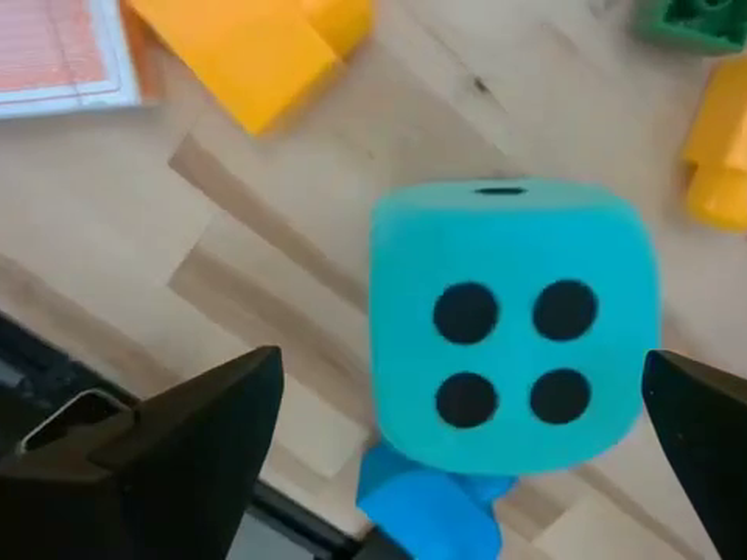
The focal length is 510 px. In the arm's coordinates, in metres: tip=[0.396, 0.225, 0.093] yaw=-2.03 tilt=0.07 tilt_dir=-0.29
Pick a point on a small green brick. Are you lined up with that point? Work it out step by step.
Small green brick: pixel (704, 25)
Where the gripper would land: (461, 330)
Gap right in the image ~ 0.080 m
Gap up in the image ~ 0.083 m
Image right, in the arm's axes = (cos(yaw), sin(yaw)) = (cos(-2.03), sin(-2.03)) = (-0.443, -0.896)
Image up, in the arm's axes = (-sin(yaw), cos(yaw)) = (0.896, -0.443)
Move = gap right * image right + gap up * image up = 0.080 * (-0.443, -0.896) + 0.083 * (0.896, -0.443) = (0.039, -0.108) m
New position = tip + move = (0.396, 0.225) + (0.039, -0.108) = (0.435, 0.117) m
Length of the move = sqrt(0.039**2 + (-0.108)**2) = 0.115 m
Lined up (within 0.02 m)? 0.115 >= 0.02, so no
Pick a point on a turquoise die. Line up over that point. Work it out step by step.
Turquoise die: pixel (517, 301)
Where the gripper would land: (461, 330)
Gap right in the image ~ 0.014 m
Gap up in the image ~ 0.008 m
Image right, in the arm's axes = (cos(yaw), sin(yaw)) = (cos(-2.03), sin(-2.03)) = (-0.443, -0.896)
Image up, in the arm's axes = (-sin(yaw), cos(yaw)) = (0.896, -0.443)
Move = gap right * image right + gap up * image up = 0.014 * (-0.443, -0.896) + 0.008 * (0.896, -0.443) = (0.001, -0.016) m
New position = tip + move = (0.396, 0.225) + (0.001, -0.016) = (0.397, 0.209) m
Length of the move = sqrt(0.001**2 + (-0.016)**2) = 0.016 m
Lined up to begin with (within 0.02 m)? 0.016 < 0.02, so yes
